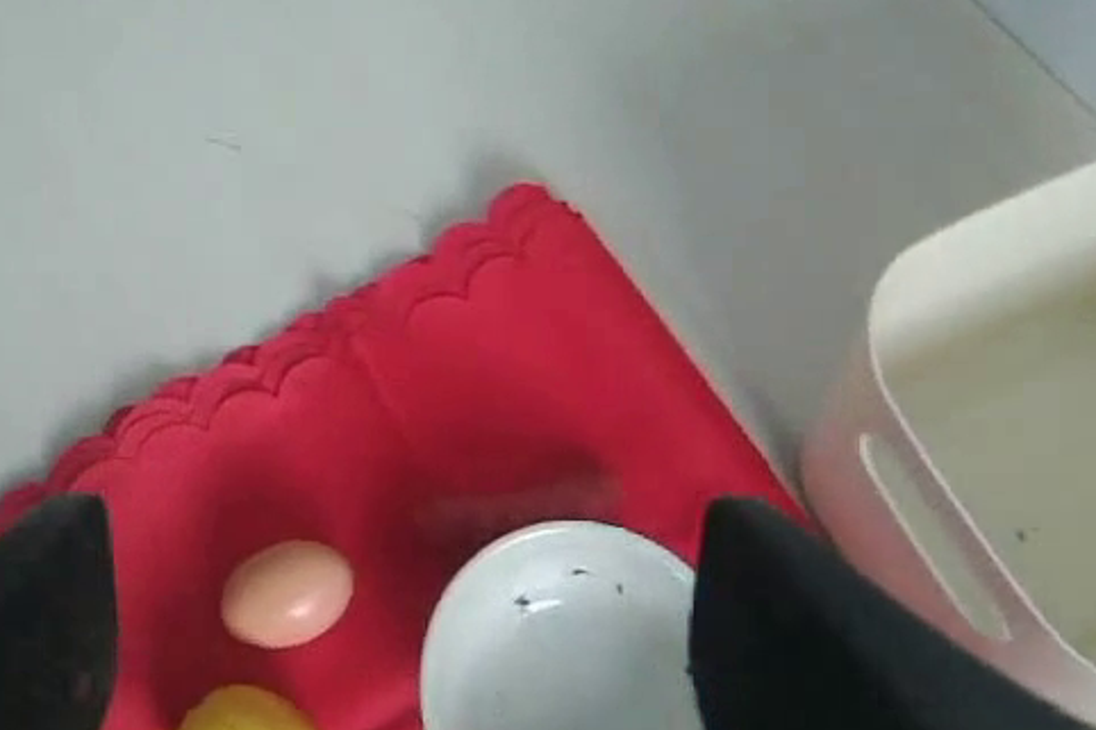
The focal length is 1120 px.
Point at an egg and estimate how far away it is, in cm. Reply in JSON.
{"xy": [287, 594], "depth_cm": 47.4}
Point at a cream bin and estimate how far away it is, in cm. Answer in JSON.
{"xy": [1019, 424], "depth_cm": 53.5}
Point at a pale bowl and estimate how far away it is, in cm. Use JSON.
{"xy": [569, 685], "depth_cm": 48.0}
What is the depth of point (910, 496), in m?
0.406
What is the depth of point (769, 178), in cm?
60.7
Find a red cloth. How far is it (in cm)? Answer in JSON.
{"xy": [428, 355], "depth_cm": 56.0}
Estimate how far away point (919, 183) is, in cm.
60.1
